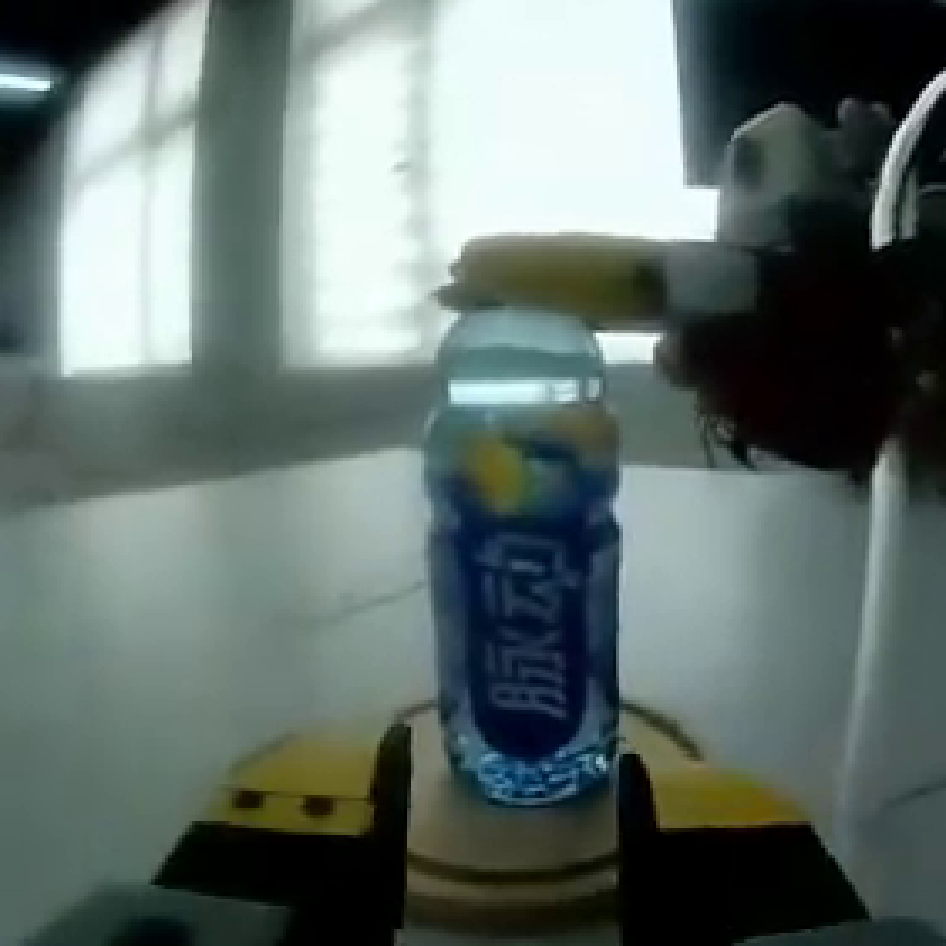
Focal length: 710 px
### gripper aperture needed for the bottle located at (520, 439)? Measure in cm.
6.6 cm

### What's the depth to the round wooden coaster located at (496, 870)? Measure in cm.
About 20.6 cm from the camera.

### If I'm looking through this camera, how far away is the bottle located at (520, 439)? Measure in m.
The depth is 0.228 m.

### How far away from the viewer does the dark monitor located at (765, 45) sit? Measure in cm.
The dark monitor located at (765, 45) sits about 99.1 cm away.

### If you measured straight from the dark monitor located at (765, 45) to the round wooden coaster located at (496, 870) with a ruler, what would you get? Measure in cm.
Just about 116.4 cm.

